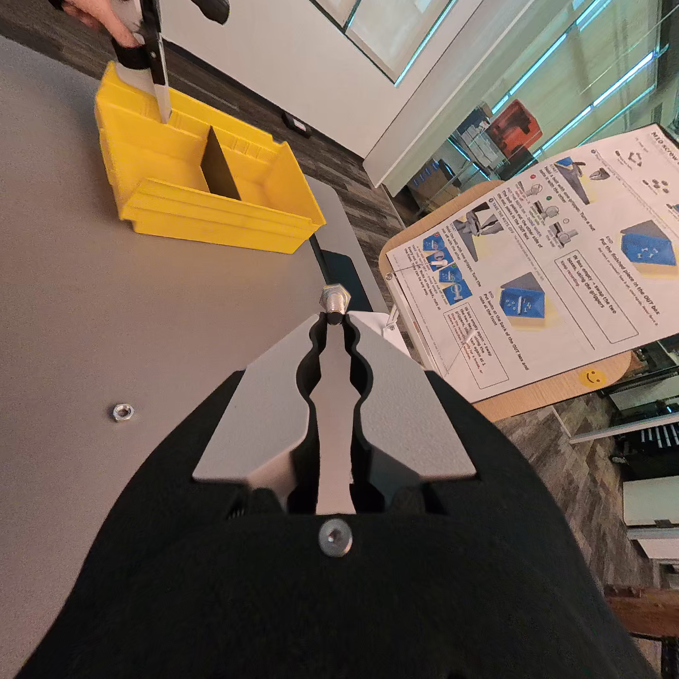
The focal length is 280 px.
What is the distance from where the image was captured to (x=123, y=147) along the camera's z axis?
0.445 metres

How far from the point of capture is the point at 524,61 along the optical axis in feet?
9.971

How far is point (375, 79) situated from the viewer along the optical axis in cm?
265.9

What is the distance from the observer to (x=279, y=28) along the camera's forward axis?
7.002 feet

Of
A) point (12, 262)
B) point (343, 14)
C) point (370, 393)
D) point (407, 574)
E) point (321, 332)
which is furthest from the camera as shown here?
point (343, 14)

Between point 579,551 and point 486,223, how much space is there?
0.477 meters

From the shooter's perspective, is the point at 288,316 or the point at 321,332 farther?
the point at 288,316

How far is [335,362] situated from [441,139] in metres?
3.515

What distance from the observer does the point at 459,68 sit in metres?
2.546

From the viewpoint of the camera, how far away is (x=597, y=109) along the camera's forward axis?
3.993 m

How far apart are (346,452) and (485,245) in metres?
0.379

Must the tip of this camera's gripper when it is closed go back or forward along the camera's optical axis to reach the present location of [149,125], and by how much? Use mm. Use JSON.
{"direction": "forward", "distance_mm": 291}

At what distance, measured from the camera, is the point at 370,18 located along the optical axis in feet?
7.571

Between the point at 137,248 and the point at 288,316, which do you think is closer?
the point at 137,248

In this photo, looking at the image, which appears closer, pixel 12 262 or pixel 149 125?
pixel 12 262

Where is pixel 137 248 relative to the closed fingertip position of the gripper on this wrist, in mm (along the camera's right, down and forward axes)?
(-272, -109, 233)

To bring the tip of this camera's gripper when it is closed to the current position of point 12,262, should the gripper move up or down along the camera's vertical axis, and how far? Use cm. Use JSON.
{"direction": "up", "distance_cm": 6.5}

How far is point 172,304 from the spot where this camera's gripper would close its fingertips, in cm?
31.8

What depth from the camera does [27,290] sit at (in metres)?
0.291

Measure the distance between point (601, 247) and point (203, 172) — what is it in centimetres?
63.1

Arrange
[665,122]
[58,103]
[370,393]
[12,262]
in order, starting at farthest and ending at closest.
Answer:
[665,122], [58,103], [12,262], [370,393]

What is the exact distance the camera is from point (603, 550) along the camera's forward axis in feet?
7.921

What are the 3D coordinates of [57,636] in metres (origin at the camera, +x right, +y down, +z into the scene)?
(-0.042, 0.045, 0.043)

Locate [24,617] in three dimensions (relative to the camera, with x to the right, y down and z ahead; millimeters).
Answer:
(-224, 198, 203)

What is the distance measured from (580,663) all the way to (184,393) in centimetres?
36.8

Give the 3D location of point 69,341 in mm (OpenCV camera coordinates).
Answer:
(-278, 2, 293)

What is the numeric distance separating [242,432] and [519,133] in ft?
14.613
